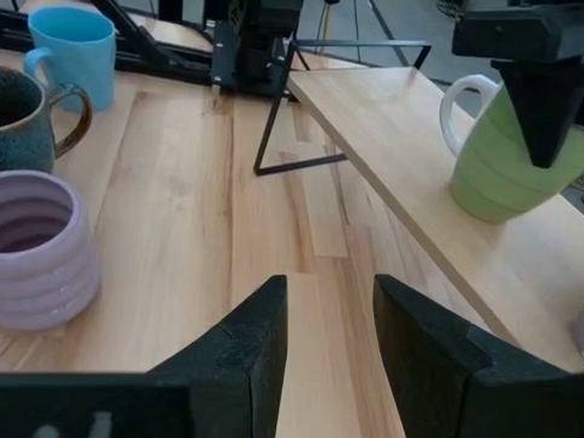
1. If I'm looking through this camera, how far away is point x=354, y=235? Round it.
roughly 49 centimetres
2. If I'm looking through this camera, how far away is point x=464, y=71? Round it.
roughly 310 centimetres
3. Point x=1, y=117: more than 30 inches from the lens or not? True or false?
false
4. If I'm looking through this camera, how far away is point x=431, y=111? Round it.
roughly 44 centimetres
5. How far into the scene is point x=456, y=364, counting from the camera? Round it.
roughly 6 centimetres
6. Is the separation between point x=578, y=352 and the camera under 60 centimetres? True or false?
true
